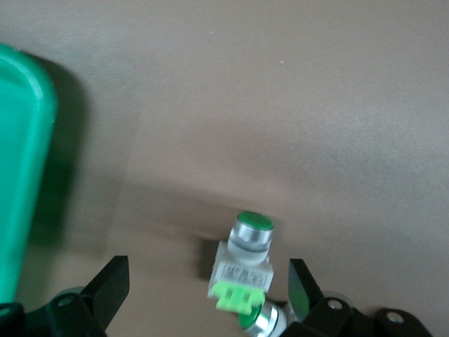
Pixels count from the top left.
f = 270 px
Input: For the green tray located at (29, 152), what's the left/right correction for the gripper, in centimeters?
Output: Left: 10.3 centimeters.
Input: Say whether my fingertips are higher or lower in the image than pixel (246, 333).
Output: Higher.
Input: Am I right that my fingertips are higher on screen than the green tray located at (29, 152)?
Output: No.
